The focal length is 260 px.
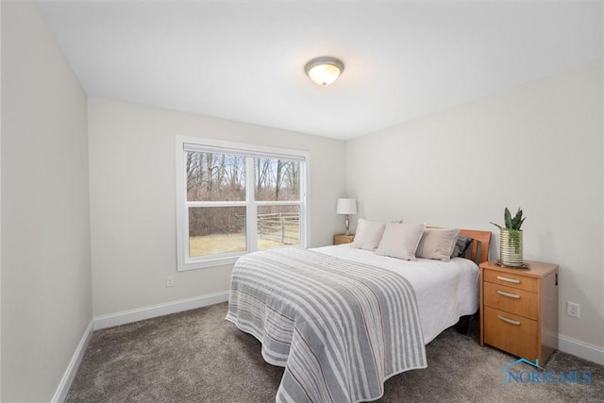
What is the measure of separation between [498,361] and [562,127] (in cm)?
205

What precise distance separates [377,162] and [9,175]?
386 cm

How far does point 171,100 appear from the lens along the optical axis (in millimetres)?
2859

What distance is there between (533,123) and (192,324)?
3.92 m

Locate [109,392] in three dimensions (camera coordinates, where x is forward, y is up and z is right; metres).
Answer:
(1.80, -1.31, -1.32)

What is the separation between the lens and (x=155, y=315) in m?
2.99

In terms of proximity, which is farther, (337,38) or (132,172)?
(132,172)

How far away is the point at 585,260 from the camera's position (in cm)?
216

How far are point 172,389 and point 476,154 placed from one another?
3.52 m

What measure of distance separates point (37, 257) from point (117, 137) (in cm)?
179

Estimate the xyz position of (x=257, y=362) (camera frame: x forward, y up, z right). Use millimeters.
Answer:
(2092, -1285, -357)

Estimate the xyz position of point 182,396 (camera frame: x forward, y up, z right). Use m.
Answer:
(1.74, -1.30, -0.79)

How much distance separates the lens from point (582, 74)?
219 centimetres

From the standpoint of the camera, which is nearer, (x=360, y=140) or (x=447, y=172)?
(x=447, y=172)

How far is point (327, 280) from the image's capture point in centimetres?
191

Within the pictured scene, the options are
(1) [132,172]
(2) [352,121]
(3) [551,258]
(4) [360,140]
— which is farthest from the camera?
(4) [360,140]

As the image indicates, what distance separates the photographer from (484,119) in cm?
281

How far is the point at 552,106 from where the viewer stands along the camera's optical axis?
2.34 m

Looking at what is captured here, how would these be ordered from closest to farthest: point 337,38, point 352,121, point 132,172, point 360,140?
point 337,38
point 132,172
point 352,121
point 360,140

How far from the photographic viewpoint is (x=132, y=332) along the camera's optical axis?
8.60ft

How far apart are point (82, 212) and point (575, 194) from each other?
4309mm

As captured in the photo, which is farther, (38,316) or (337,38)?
(337,38)

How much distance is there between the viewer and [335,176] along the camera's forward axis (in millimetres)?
4562
